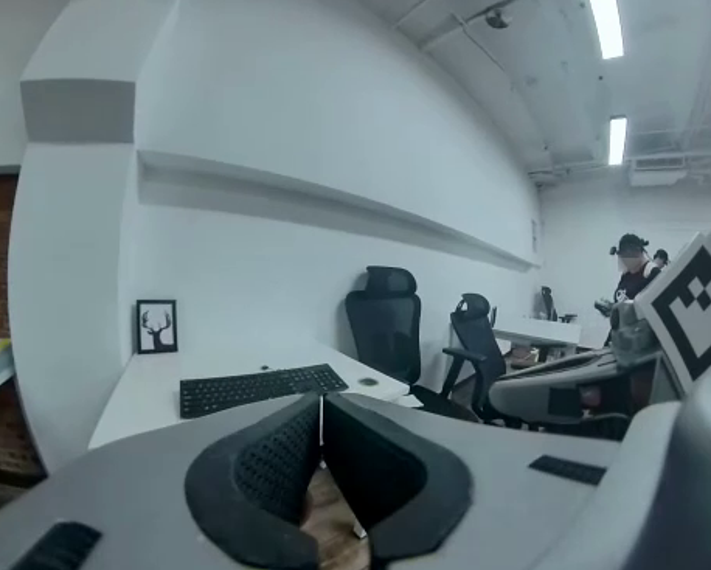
how far away is the point at (427, 152) from the camera in this shot -> Approx. 150.2 centimeters.
Range to the keyboard at (261, 389)? -> Approx. 54.6 centimeters.
Work out which of the point at (211, 176) and the point at (121, 252) is closer to the camera. -> The point at (121, 252).
Is the point at (381, 454) in front of the point at (449, 278), as seen from the camera? Answer yes or no. -> Yes.
I'd like to know which is nearer the camera: the point at (351, 126) or the point at (185, 218). -> The point at (185, 218).
